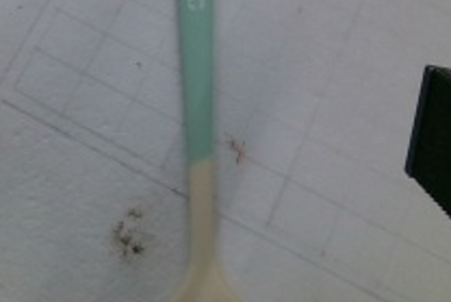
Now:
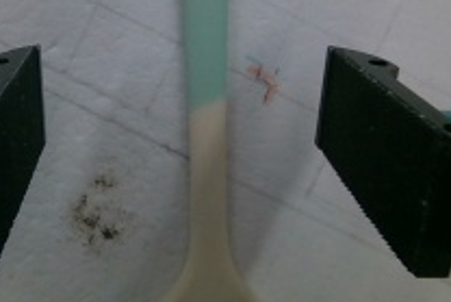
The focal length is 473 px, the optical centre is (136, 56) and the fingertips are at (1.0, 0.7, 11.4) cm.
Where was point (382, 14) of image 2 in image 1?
[308, 108]
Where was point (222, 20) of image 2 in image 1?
[209, 110]
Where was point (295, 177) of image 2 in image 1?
[259, 213]
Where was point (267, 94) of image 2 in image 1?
[238, 157]
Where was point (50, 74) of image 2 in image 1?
[102, 142]
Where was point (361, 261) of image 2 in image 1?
[305, 274]
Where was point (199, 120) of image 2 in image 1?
[195, 173]
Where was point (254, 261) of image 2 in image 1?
[234, 272]
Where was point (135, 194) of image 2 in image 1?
[154, 222]
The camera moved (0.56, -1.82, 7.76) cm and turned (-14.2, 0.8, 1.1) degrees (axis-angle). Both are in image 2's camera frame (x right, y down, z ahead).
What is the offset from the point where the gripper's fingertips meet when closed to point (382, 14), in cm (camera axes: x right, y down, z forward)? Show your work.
Match in image 1: (308, 108)
Lens distortion: small
With the camera's turn undone = (308, 108) rotated by (14.2, -0.8, -1.1) degrees = (301, -13)
Parallax in x = 301 - 382 = -81 px
Pixels from centre = 301 - 136 = 165 px
Depth = (focal length * move right - pixels from centre * move ahead) / parallax = (473 * 0.56 - 165 * 7.76) / (-81) = (264.88 - 1280.4) / (-81) = -1015.52 / (-81) = 12.5 cm
Right of the camera = (x - centre x) * depth / focal length = (382 - 136) * 12.5 / 473 = 6.5 cm
Down from the camera = (y - centre y) * depth / focal length = (14 - 56) * 12.5 / 473 = -1.1 cm
Offset = (right, down, depth) - fingertips = (6.5, -1.1, 12.5) - (1.0, 0.7, 11.4) = (5.5, -1.8, 1.1) cm
Would closing now pinch that exact spot? no
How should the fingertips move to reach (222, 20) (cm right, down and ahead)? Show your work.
Match in image 1: (209, 110)
Lens distortion: small
With the camera's turn undone = (209, 110) rotated by (14.2, -0.8, -1.1) degrees = (202, -9)
Parallax in y = -9 - 20 = -29 px
Pixels from centre = -9 - 56 = -65 px
Depth = (focal length * move down - pixels from centre * move ahead) / parallax = (473 * (-1.82) - (-65) * 7.76) / (-29) = (-860.86 - (-504.4)) / (-29) = -356.46 / (-29) = 12.3 cm
Right of the camera = (x - centre x) * depth / focal length = (222 - 136) * 12.3 / 473 = 2.2 cm
Down from the camera = (y - centre y) * depth / focal length = (20 - 56) * 12.3 / 473 = -0.9 cm
Offset = (right, down, depth) - fingertips = (2.2, -0.9, 12.3) - (1.0, 0.7, 11.4) = (1.2, -1.6, 0.9) cm
Would closing now pinch that exact spot? maybe
